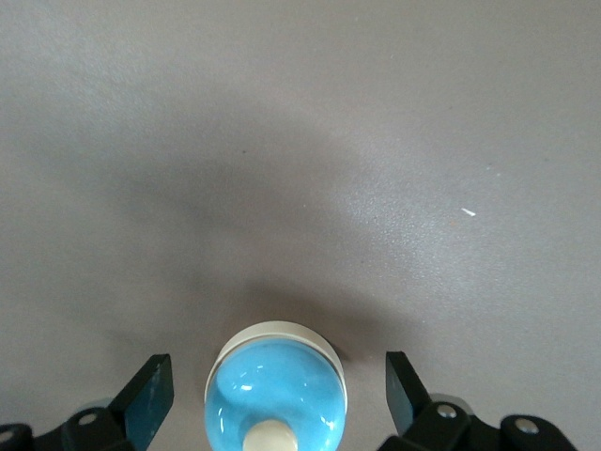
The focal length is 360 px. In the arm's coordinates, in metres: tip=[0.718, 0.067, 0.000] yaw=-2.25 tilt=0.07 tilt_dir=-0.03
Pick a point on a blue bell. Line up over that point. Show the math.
Blue bell: pixel (275, 385)
Spot straight below the gripper: (278, 359)
Gap right in the image ≈ 0.002 m
Gap up in the image ≈ 0.003 m
Image right, in the arm's axes = (cos(yaw), sin(yaw)) = (cos(-2.25), sin(-2.25)) = (-0.628, -0.778)
Image up, in the arm's axes = (-sin(yaw), cos(yaw)) = (0.778, -0.628)
Move = gap right * image right + gap up * image up = 0.002 * (-0.628, -0.778) + 0.003 * (0.778, -0.628) = (0.001, -0.003) m
Goal = tip + move = (0.718, 0.067) + (0.001, -0.003) = (0.719, 0.064) m
Length of the move = sqrt(0.001^2 + (-0.003)^2) = 0.003 m
Lined up before moving (within 0.02 m)? 0.003 < 0.02, so yes
